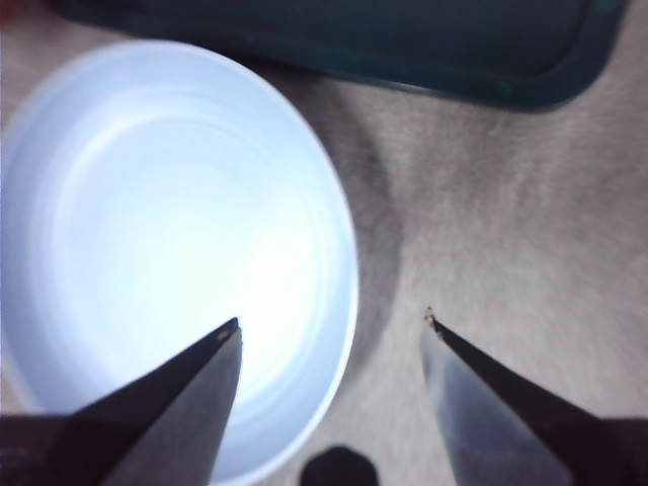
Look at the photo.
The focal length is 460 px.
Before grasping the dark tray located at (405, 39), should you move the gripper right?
yes
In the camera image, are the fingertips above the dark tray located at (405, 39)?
no
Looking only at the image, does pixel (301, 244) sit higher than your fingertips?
yes
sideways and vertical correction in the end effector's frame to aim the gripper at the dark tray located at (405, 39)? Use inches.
1.1 inches to the right / 3.2 inches up
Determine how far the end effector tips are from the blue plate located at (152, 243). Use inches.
~5.5 inches
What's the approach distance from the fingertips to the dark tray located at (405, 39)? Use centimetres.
~9.2 centimetres
